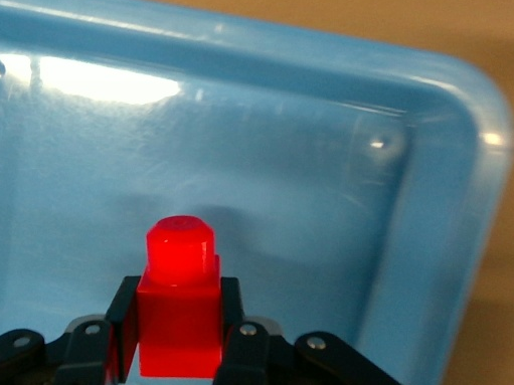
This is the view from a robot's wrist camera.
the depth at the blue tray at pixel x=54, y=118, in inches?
7.5
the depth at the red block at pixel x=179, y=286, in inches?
5.7
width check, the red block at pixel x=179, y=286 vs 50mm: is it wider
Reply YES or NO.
NO
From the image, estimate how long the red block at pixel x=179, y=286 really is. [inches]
2.4
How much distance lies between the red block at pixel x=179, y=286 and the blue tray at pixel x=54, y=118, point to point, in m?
0.105
